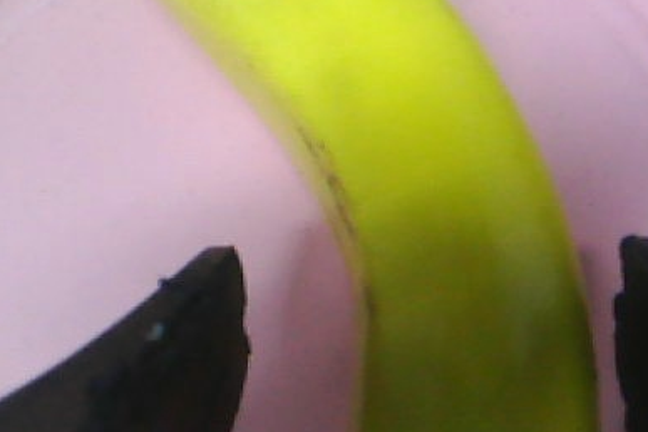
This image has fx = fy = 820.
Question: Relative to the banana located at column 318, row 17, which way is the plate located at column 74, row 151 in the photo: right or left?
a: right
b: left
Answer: b

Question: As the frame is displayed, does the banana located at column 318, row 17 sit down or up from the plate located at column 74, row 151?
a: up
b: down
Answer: a

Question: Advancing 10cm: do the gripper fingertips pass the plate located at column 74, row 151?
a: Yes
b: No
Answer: a

